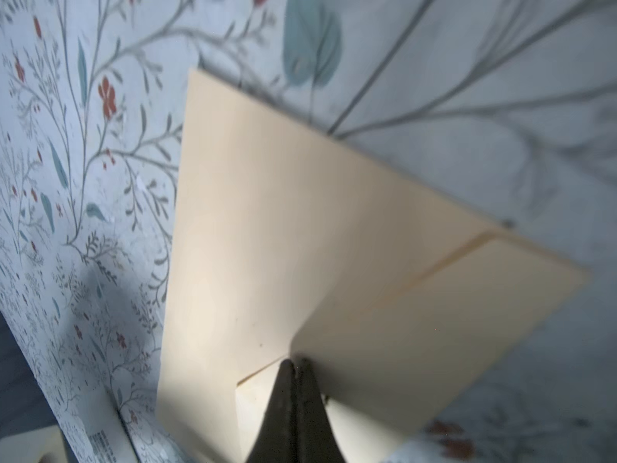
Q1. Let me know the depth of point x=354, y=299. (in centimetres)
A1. 7.6

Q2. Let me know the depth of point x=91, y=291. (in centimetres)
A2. 19.8

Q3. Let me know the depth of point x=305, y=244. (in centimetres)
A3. 7.9

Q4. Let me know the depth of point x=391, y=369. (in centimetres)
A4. 7.7

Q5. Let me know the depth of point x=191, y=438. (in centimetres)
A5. 17.1

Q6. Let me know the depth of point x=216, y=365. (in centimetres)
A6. 12.8

